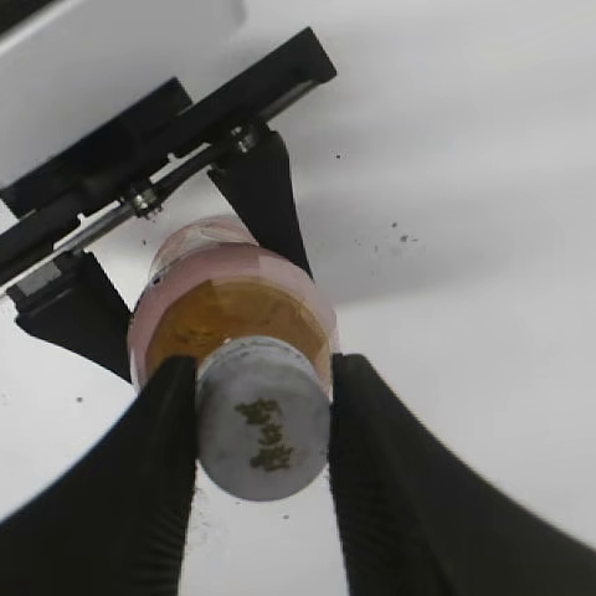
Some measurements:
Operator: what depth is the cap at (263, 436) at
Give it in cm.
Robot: The camera is 11.8 centimeters from the cap at (263, 436).
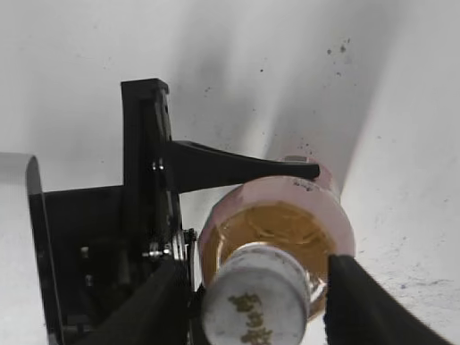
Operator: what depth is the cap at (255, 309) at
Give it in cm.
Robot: The camera is 11.6 centimeters from the cap at (255, 309).
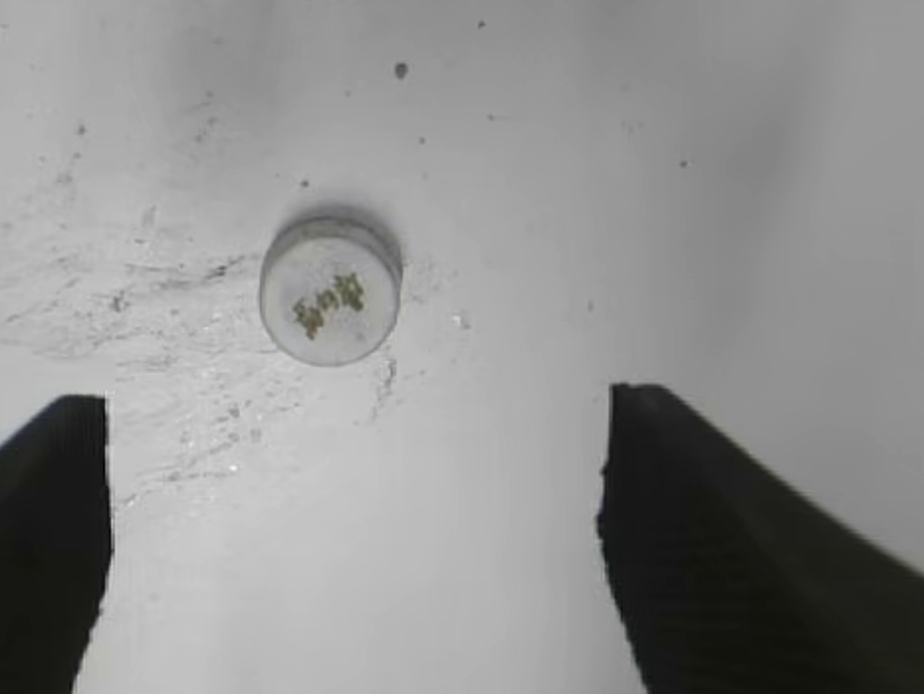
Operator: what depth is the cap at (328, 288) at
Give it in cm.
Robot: The camera is 19.7 centimeters from the cap at (328, 288).
